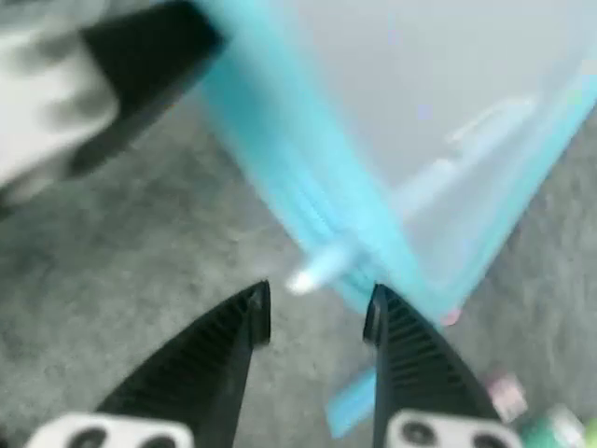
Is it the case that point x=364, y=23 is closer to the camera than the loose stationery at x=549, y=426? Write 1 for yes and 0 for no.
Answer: 1
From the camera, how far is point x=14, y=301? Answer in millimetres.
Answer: It's roughly 213 mm from the lens.
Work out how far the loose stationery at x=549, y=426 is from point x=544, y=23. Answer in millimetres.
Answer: About 224 mm, straight-line.
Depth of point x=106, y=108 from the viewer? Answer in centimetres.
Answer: Somewhere near 8.3 cm.
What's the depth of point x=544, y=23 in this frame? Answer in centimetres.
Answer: Maybe 22.4 cm.
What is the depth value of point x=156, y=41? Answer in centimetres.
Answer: The depth is 10.0 cm.
